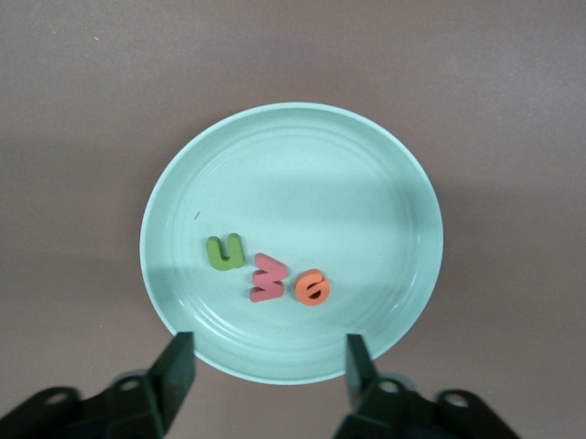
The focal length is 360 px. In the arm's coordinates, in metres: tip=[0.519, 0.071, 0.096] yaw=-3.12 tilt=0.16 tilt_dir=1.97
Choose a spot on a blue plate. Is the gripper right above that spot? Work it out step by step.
Blue plate: pixel (320, 191)
Going straight down, the gripper lands at: (270, 271)
Error right in the image ~ 0.035 m
Error up in the image ~ 0.056 m
Image right, in the arm's axes = (cos(yaw), sin(yaw)) = (cos(-3.12), sin(-3.12)) = (-1.000, -0.022)
Image up, in the arm's axes = (-sin(yaw), cos(yaw)) = (0.022, -1.000)
Move = error right * image right + error up * image up = 0.035 * (-1.000, -0.022) + 0.056 * (0.022, -1.000) = (-0.034, -0.057) m
New position = tip + move = (0.519, 0.071) + (-0.034, -0.057) = (0.485, 0.014) m
Length of the move = sqrt((-0.034)**2 + (-0.057)**2) = 0.066 m
Lined up (within 0.02 m)? 0.066 >= 0.02, so no
